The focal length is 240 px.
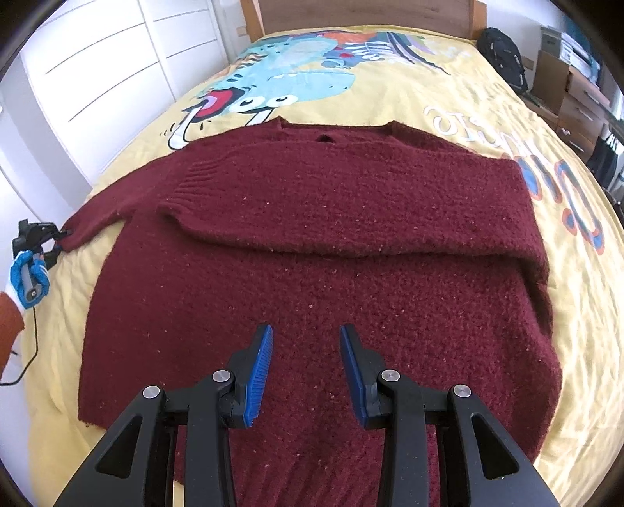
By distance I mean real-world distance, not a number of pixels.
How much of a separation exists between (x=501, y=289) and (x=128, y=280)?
361 mm

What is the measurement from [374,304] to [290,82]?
0.59m

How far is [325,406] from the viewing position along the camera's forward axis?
13.6 cm

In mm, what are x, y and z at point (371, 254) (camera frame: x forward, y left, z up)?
(183, -50, 9)

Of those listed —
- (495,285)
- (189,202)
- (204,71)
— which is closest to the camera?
(495,285)

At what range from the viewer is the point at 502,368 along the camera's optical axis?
11.9cm

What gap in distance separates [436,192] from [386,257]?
0.313ft

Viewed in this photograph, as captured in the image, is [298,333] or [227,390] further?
[298,333]

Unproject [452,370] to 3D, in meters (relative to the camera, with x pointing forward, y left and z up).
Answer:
(0.130, -0.098, -0.071)

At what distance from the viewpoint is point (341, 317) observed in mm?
164

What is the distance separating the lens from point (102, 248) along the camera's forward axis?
10.53 inches

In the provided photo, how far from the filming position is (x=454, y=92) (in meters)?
0.40

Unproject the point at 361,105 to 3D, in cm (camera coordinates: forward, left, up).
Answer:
(34.7, -9.5, 28.2)

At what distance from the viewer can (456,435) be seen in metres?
0.05

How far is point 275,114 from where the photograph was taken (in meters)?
0.37

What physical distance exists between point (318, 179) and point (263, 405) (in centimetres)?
21.0

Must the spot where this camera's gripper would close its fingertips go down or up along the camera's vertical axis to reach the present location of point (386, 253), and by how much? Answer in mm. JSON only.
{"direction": "up", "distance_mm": 46}

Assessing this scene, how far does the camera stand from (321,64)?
0.58 meters

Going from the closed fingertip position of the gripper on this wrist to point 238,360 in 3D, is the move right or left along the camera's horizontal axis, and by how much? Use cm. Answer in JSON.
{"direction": "left", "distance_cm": 2.8}

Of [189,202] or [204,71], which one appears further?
[204,71]

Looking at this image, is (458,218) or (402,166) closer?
(458,218)

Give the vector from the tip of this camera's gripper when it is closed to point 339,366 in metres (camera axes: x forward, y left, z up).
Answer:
(0.018, -0.020, -0.030)

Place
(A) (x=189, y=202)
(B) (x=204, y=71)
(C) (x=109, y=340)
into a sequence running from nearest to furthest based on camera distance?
(C) (x=109, y=340) < (A) (x=189, y=202) < (B) (x=204, y=71)

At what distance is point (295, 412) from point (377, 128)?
1.090ft

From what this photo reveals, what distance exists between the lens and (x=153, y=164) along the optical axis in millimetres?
341

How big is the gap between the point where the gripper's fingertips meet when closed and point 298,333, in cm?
3.7

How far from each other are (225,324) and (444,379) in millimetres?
164
